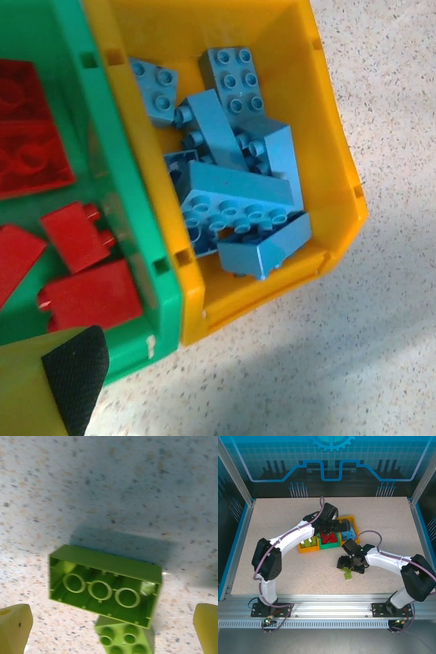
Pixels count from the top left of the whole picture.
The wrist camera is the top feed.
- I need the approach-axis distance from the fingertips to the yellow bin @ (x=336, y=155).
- Approx. 13.6 cm.
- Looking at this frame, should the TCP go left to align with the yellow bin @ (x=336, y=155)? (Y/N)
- N
